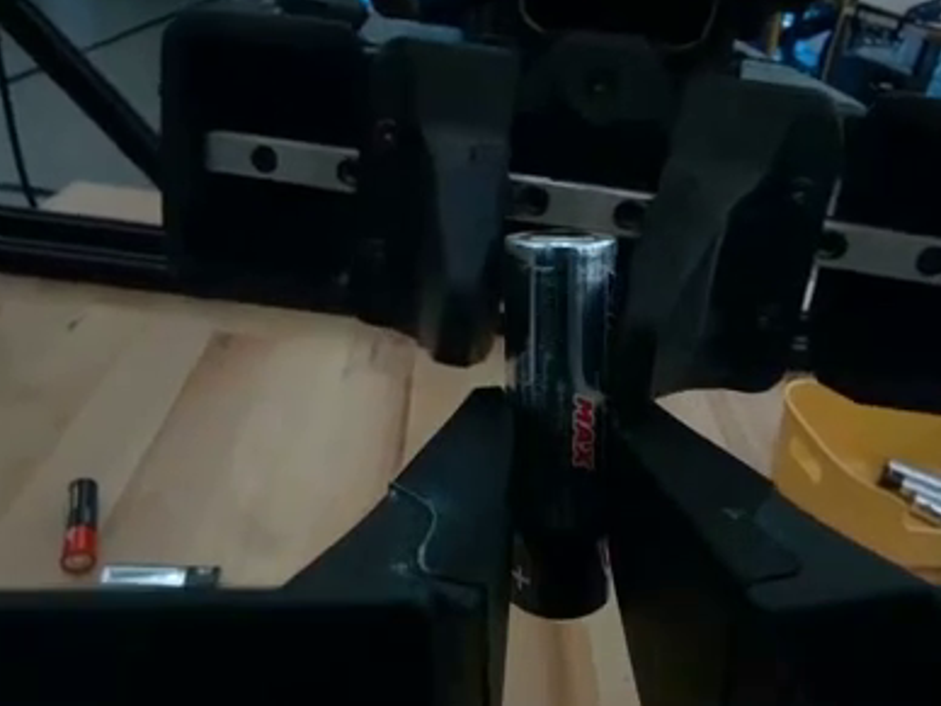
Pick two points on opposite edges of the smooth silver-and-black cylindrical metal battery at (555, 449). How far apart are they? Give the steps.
Actual size: about 4.8 cm
Opposite edges: (551, 617), (562, 236)
Size in pixels = sqrt((562 - 551)^2 + (617 - 236)^2) = 381 px
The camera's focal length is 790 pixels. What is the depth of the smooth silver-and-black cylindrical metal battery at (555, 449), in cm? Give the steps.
Distance = focal length * actual size / size in pixels = 790 * 4.8 / 381 = 10.0 cm
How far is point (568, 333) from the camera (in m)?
0.095
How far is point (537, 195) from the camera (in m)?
0.166
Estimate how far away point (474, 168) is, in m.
0.130
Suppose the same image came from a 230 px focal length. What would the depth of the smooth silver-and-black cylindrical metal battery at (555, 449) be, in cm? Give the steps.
Distance = focal length * actual size / size in pixels = 230 * 4.8 / 381 = 2.9 cm
